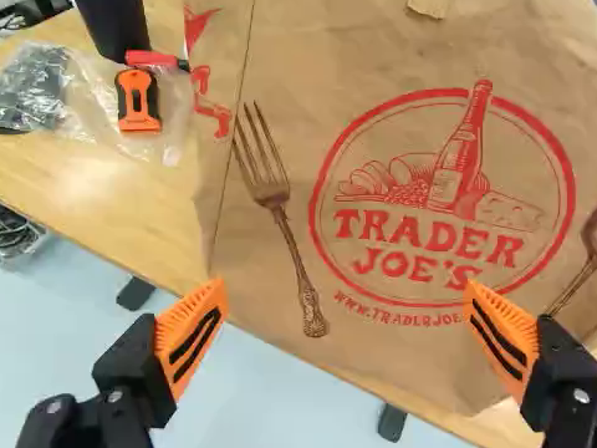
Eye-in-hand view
Measured from the camera, the closer of pixel x=194, y=255 and the paper bag seen at x=433, y=214 is the paper bag seen at x=433, y=214.
The paper bag seen at x=433, y=214 and pixel x=224, y=159 are 142 millimetres apart.
Along the camera's viewing axis, pixel x=222, y=373 is 885 millimetres out.
Pixel x=245, y=56 appears at a camera distance of 163 millimetres.
Between pixel x=224, y=159 and pixel x=46, y=284, the greater distance from the camera belongs to pixel x=46, y=284.
The camera depth at pixel x=520, y=367 is 110 millimetres.
From the viewpoint of this photo, pixel x=588, y=196 is 153 millimetres away.
The distance of pixel x=46, y=284 from pixel x=194, y=255 is about 837 millimetres.
